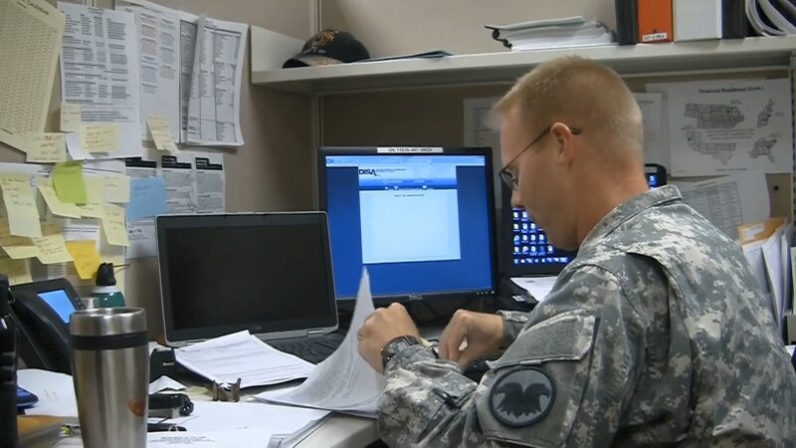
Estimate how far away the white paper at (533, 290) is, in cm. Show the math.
Edges: (509, 279), (557, 277)
Actual span across the view ≈ 10.4 cm
Apparent span = √((557 - 509)² + (279 - 277)²) = 48 px
Focal length ≈ 860 px
Distance = focal length × actual span / apparent span = 860 × 10.4 / 48 = 186.3 cm
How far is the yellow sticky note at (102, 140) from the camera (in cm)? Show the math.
Edges: (82, 139), (119, 139)
Actual span across the view ≈ 6.8 cm
Apparent span = 119 - 82 = 37 px
Distance = focal length × actual span / apparent span = 860 × 6.8 / 37 = 158.1 cm
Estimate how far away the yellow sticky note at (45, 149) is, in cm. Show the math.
Edges: (24, 151), (66, 151)
Actual span across the view ≈ 7.1 cm
Apparent span = 66 - 24 = 42 px
Distance = focal length × actual span / apparent span = 860 × 7.1 / 42 = 145.4 cm
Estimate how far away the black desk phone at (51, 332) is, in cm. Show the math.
Edges: (56, 278), (57, 372)
Actual span across the view ≈ 14.3 cm
Apparent span = √((57 - 56)² + (372 - 278)²) = 94 px
Distance = focal length × actual span / apparent span = 860 × 14.3 / 94 = 130.8 cm
